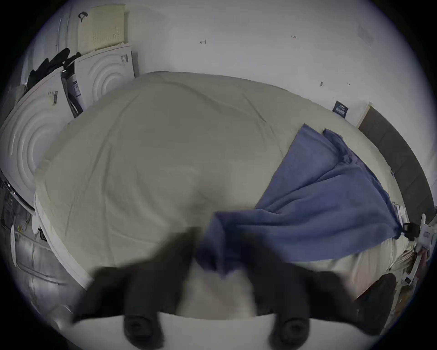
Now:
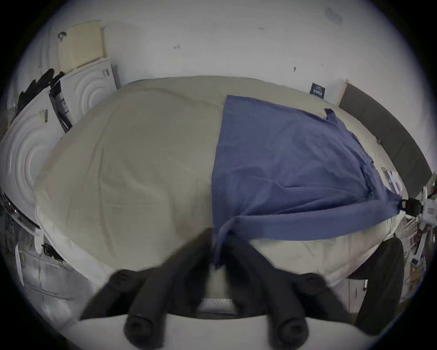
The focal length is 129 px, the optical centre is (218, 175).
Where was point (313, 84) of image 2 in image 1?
[337, 102]
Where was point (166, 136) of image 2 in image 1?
[186, 150]
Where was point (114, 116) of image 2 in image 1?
[127, 109]
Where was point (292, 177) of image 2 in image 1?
[321, 224]
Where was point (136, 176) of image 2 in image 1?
[147, 200]
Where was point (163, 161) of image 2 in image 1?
[181, 186]
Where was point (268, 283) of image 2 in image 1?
on the gripper
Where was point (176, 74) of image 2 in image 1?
[199, 71]
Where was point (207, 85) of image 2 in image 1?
[233, 88]
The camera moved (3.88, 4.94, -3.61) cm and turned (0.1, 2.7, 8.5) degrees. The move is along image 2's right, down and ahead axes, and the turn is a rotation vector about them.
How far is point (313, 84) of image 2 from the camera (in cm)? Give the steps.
In image 1: (337, 102)
Lens distortion: too large to triangulate
Depth by eye ≈ 78.5 cm
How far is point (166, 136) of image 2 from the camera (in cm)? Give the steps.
In image 1: (186, 150)
Lens distortion: too large to triangulate
Depth by eye ≈ 25.5 cm
